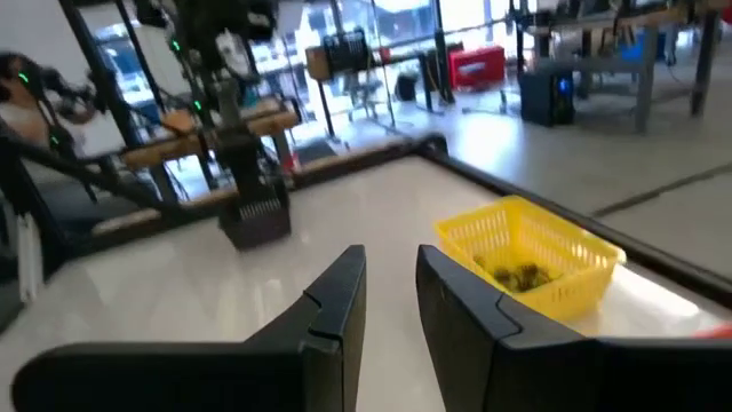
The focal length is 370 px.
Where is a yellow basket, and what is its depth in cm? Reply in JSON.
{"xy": [509, 234], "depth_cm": 44.2}
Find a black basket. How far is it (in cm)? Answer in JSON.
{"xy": [257, 223], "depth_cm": 57.0}
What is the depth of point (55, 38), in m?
2.253
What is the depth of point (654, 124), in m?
2.838
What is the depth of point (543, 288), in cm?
29.2
